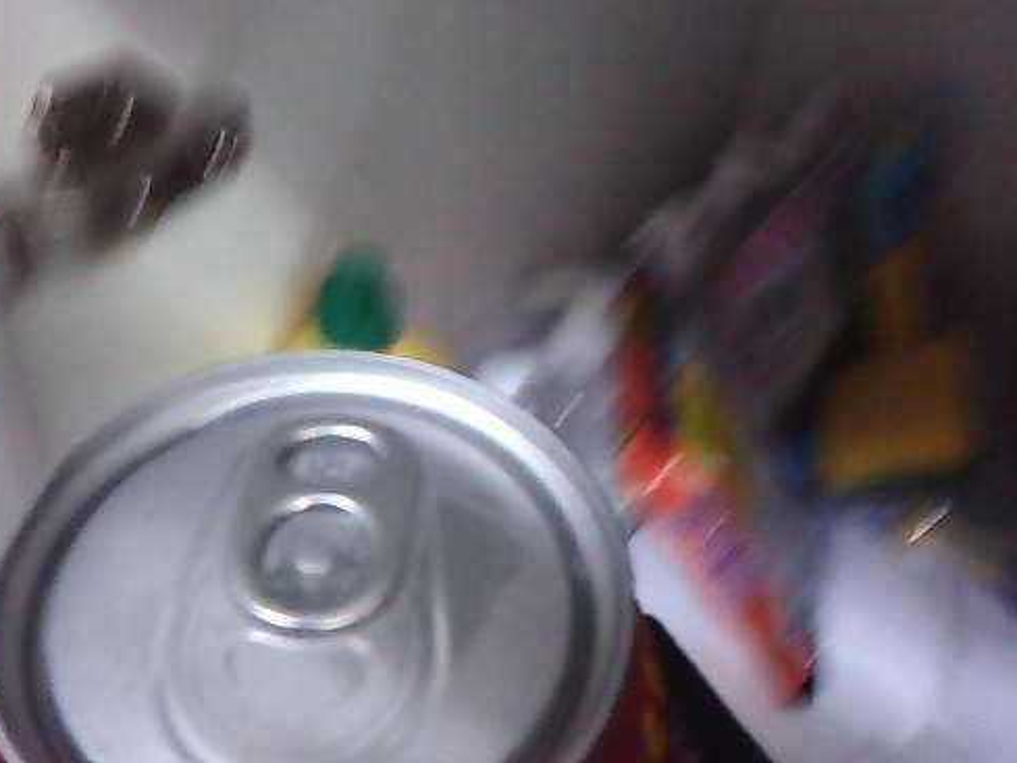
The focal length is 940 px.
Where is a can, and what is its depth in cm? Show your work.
Position in the image: (323, 556)
Endpoints: (5, 557), (622, 557)
Apparent size = 622 - 5 = 617 px
Real size ≈ 5.5 cm
Depth = focal length × real size / apparent size = 940 × 5.5 / 617 = 8.4 cm
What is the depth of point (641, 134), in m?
0.538
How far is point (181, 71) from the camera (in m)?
0.246
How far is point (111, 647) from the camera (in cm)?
7.7
